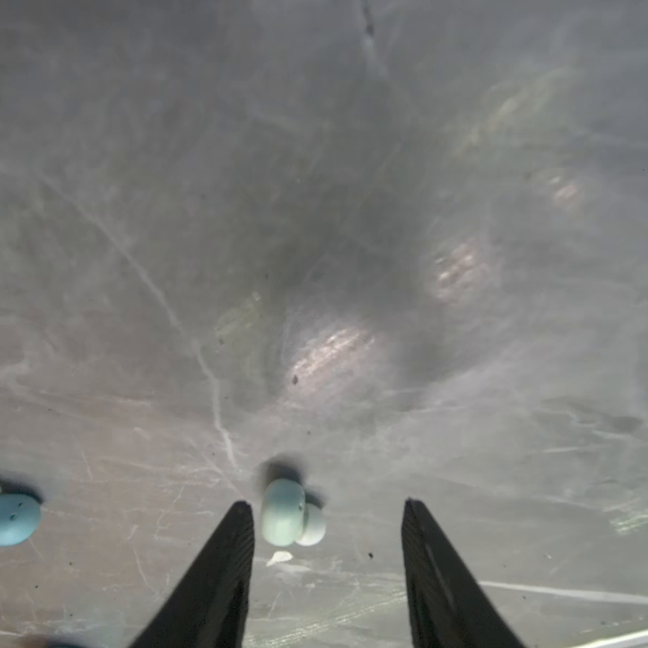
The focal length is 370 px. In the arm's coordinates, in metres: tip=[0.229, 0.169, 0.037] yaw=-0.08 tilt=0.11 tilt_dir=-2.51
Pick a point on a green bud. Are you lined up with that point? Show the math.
Green bud: at (282, 512)
Where the gripper would land: (330, 438)
Error right in the image ≈ -0.014 m
Error up in the image ≈ -0.021 m
Image right, in the arm's axes = (cos(yaw), sin(yaw)) = (cos(-0.08), sin(-0.08)) = (0.997, -0.080)
Image up, in the arm's axes = (-sin(yaw), cos(yaw)) = (0.080, 0.997)
Move = error right × image right + error up × image up = -0.014 × (0.997, -0.080) + (-0.021) × (0.080, 0.997) = (-0.016, -0.020) m
New position = tip + move = (0.229, 0.169) + (-0.016, -0.020) = (0.213, 0.149) m
Distance to move = √((-0.016)² + (-0.020)²) = 0.026 m
Lined up (within 0.02 m)? 0.026 ≥ 0.02, so no
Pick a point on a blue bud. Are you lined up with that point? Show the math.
Blue bud: at (3, 517)
Where the gripper would land: (330, 438)
Error right in the image ≈ -0.112 m
Error up in the image ≈ -0.031 m
Image right, in the arm's axes = (cos(yaw), sin(yaw)) = (cos(-0.08), sin(-0.08)) = (0.997, -0.080)
Image up, in the arm's axes = (-sin(yaw), cos(yaw)) = (0.080, 0.997)
Move = error right × image right + error up × image up = -0.112 × (0.997, -0.080) + (-0.031) × (0.080, 0.997) = (-0.114, -0.022) m
New position = tip + move = (0.229, 0.169) + (-0.114, -0.022) = (0.115, 0.147) m
Distance to move = √((-0.114)² + (-0.022)²) = 0.116 m
Lined up (within 0.02 m)? 0.116 ≥ 0.02, so no
